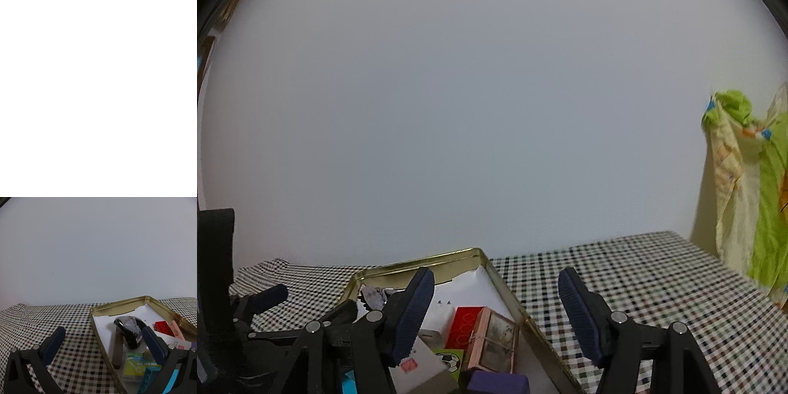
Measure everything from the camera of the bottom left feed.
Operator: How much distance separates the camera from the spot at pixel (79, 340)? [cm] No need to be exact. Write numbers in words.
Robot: Eighteen centimetres.
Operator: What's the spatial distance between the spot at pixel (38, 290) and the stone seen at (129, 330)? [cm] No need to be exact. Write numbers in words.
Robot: Thirty-eight centimetres.
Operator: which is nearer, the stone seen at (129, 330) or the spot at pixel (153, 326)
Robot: The stone seen at (129, 330).
